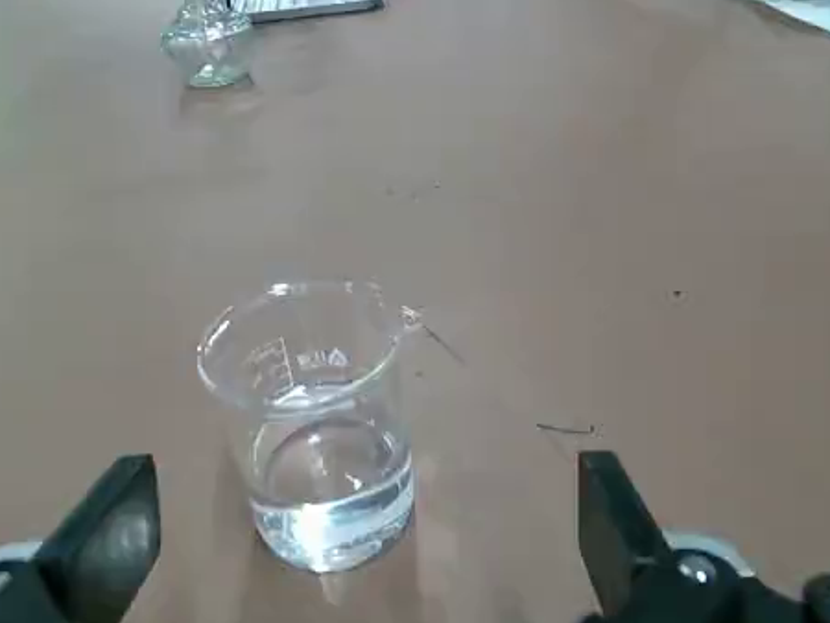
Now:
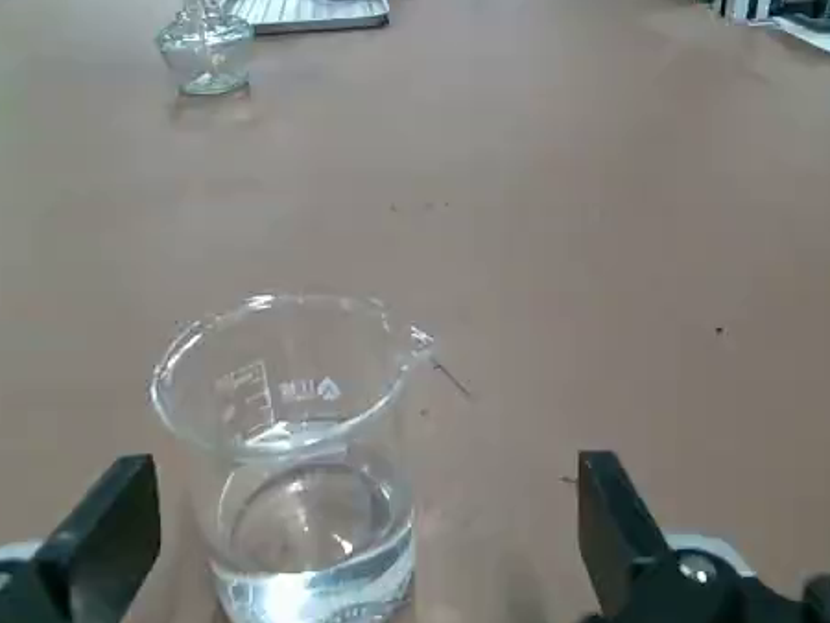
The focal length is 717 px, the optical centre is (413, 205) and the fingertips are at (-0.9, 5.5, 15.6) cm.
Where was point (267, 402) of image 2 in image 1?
[287, 370]
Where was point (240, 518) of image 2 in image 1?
[271, 463]
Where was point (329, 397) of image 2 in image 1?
[338, 364]
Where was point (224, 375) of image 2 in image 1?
[252, 350]
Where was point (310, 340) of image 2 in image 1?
[321, 319]
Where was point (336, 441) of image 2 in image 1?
[345, 398]
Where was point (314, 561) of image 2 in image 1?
[332, 495]
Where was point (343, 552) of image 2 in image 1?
[355, 487]
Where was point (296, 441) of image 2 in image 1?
[312, 400]
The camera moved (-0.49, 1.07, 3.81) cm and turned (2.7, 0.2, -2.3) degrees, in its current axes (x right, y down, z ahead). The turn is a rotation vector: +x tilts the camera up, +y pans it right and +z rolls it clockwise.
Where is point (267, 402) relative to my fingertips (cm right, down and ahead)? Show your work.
Match in image 1: (287, 370)
Lens distortion: small
Without the rotation = (287, 370) rotated by (-2.7, -0.2, 2.3) degrees = (276, 401)
Shift in x = 276 − 267 = 9 px, too small to triangulate
Depth ≈ 19.1 cm
Right of the camera = (x − centre x) × depth / focal length = (267 − 413) × 19.1 / 717 = -3.9 cm
Down from the camera = (y − centre y) × depth / focal length = (402 − 205) × 19.1 / 717 = 5.2 cm
From the fingertips = (right, down, depth) − fingertips = (-3.9, 5.2, 19.1) − (-0.9, 5.5, 15.6) = (-3.0, -0.3, 3.5) cm
Between the fingers? no
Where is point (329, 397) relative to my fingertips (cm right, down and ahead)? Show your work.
Match in image 1: (338, 364)
Lens distortion: small
Without the rotation = (338, 364) rotated by (-2.7, -0.2, 2.3) degrees = (328, 397)
Shift in x = 328 − 329 = -1 px, too small to triangulate
Depth ≈ 19.7 cm
Right of the camera = (x − centre x) × depth / focal length = (329 − 413) × 19.7 / 717 = -2.3 cm
Down from the camera = (y − centre y) × depth / focal length = (397 − 205) × 19.7 / 717 = 5.3 cm
From the fingertips = (right, down, depth) − fingertips = (-2.3, 5.3, 19.7) − (-0.9, 5.5, 15.6) = (-1.4, -0.2, 4.1) cm
Between the fingers? no
